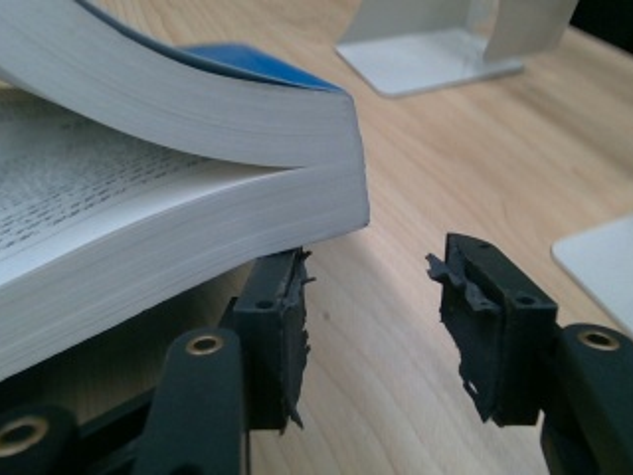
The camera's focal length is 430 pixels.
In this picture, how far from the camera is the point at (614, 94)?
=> 0.317 m from the camera.
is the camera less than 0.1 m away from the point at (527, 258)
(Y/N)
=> N.
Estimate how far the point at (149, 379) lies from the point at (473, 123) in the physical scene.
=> It comes to 0.244 m.
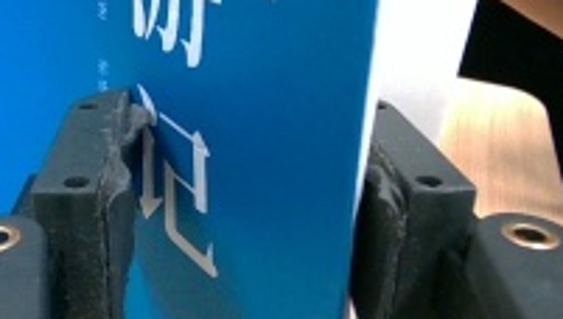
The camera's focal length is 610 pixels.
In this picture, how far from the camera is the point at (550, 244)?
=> 0.078 m from the camera.
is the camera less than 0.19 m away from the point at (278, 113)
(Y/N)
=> Y.
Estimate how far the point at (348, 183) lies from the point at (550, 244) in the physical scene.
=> It comes to 0.024 m.
